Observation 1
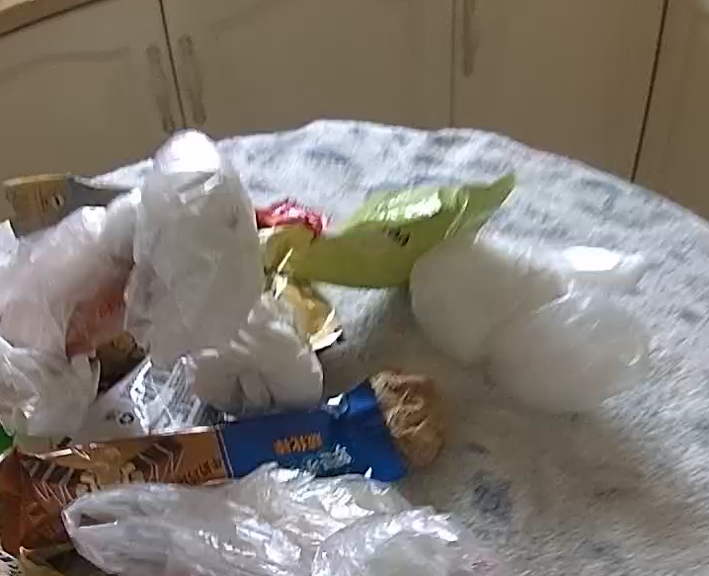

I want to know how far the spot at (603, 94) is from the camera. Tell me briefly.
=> Depth: 40.0 in.
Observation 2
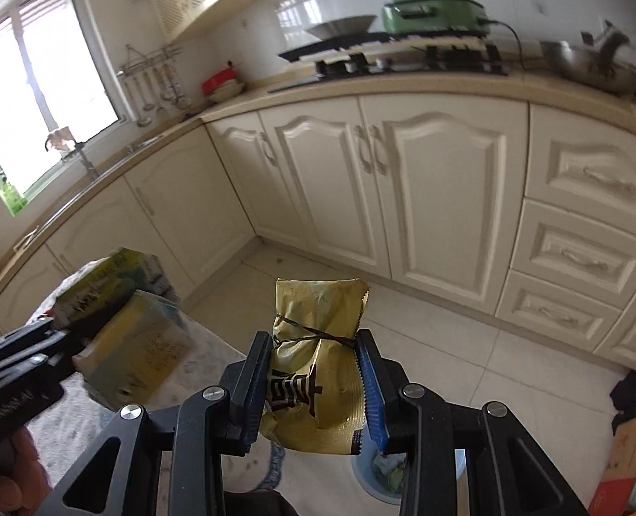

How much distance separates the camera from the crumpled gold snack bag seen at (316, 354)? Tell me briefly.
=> 4.2 in.
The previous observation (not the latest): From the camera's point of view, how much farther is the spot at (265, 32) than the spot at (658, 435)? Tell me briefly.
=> Around 24.9 in, I think.
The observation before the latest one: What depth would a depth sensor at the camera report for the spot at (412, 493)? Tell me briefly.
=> Looks like 6.6 in.
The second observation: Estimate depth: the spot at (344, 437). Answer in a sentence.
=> That's 3.7 in.
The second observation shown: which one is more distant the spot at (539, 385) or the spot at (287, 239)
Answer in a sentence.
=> The spot at (287, 239) lies farther out.
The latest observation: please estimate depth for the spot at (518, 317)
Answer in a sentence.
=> The depth is 27.5 in.
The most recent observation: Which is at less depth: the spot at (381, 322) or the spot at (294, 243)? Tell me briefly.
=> Looks like the spot at (381, 322).
